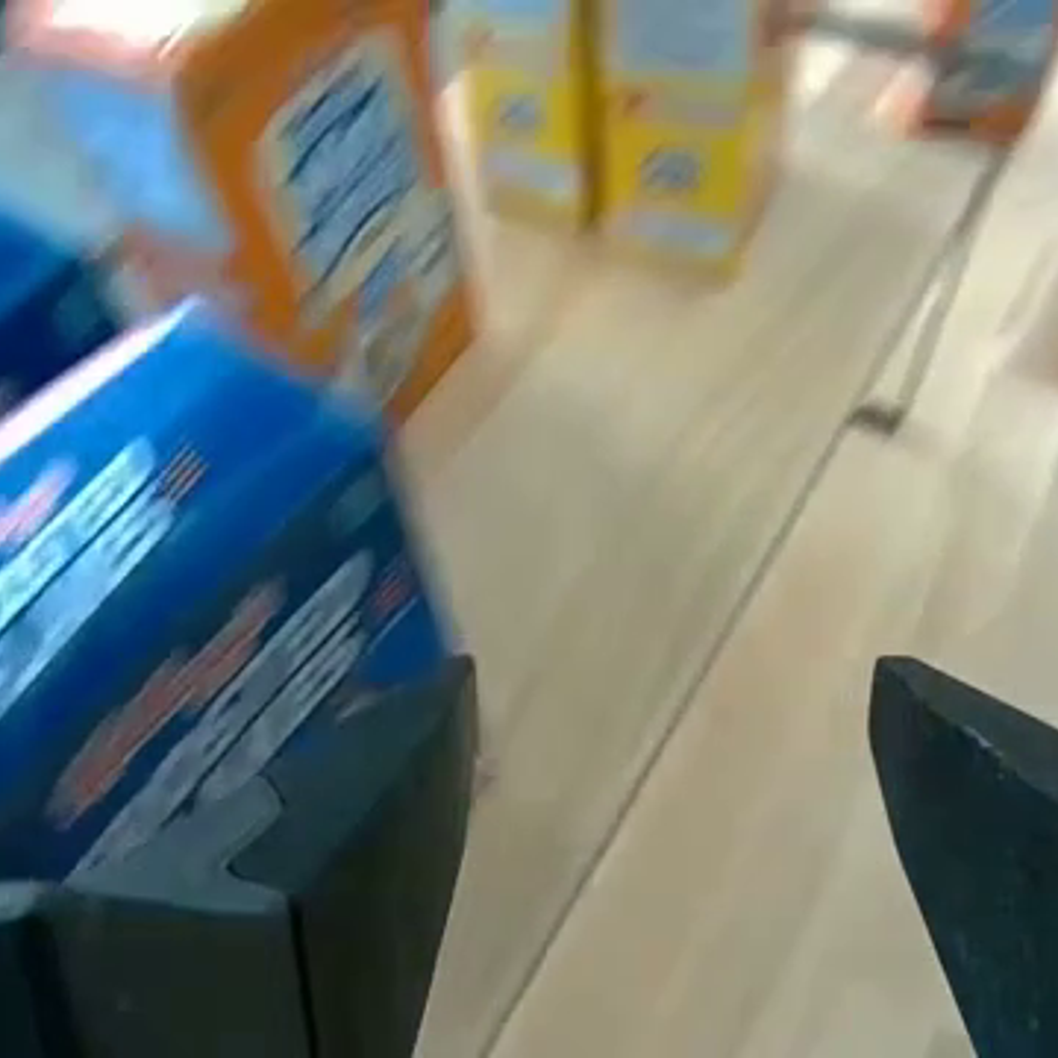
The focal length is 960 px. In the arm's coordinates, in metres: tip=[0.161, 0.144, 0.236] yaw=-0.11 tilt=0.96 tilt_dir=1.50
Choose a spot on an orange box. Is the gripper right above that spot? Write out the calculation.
Orange box: at (245, 107)
Spot straight below the gripper: (679, 1029)
Gap right in the picture ≈ -0.076 m
Gap up in the picture ≈ 0.120 m
Picture right, in the arm's axes = (cos(yaw), sin(yaw)) = (cos(-0.11), sin(-0.11)) = (0.994, -0.110)
Picture up, in the arm's axes = (-sin(yaw), cos(yaw)) = (0.110, 0.994)
Move = gap right · picture right + gap up · picture up = -0.076 · (0.994, -0.110) + 0.120 · (0.110, 0.994) = (-0.062, 0.128) m
Target = tip + move = (0.161, 0.144) + (-0.062, 0.128) = (0.099, 0.272) m
Length of the move = √((-0.062)² + 0.128²) = 0.142 m
Lined up (within 0.02 m)? 0.142 ≥ 0.02, so no
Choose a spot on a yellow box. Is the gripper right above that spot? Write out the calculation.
Yellow box: at (530, 83)
Spot straight below the gripper: (679, 1029)
Gap right in the picture ≈ -0.034 m
Gap up in the picture ≈ 0.222 m
Picture right, in the arm's axes = (cos(yaw), sin(yaw)) = (cos(-0.11), sin(-0.11)) = (0.994, -0.110)
Picture up, in the arm's axes = (-sin(yaw), cos(yaw)) = (0.110, 0.994)
Move = gap right · picture right + gap up · picture up = -0.034 · (0.994, -0.110) + 0.222 · (0.110, 0.994) = (-0.009, 0.224) m
Target = tip + move = (0.161, 0.144) + (-0.009, 0.224) = (0.152, 0.368) m
Length of the move = √((-0.009)² + 0.224²) = 0.224 m
Lined up (within 0.02 m)? 0.224 ≥ 0.02, so no
